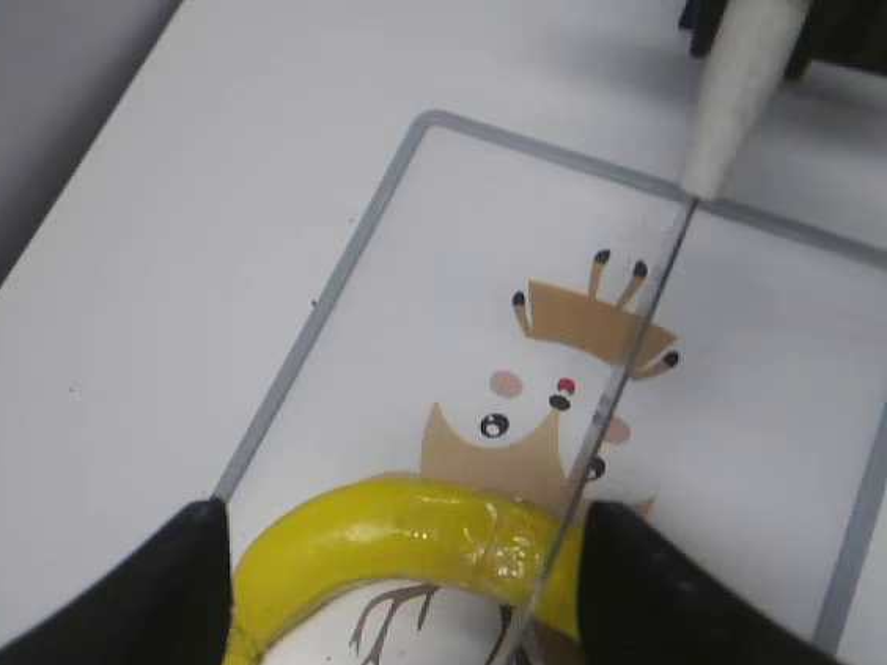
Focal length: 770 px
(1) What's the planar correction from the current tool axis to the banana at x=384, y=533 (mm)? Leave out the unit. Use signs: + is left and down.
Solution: (4, 73)
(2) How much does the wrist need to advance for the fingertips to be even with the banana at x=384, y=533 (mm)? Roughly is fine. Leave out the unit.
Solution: 119
